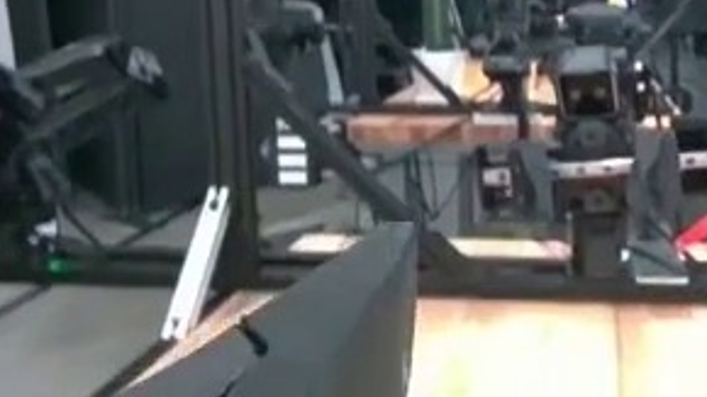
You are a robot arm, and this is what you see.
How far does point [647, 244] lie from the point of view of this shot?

76.8 centimetres

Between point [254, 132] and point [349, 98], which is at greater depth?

point [349, 98]

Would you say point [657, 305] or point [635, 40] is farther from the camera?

point [657, 305]

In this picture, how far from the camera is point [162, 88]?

109.9 centimetres

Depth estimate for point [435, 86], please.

189.9 centimetres

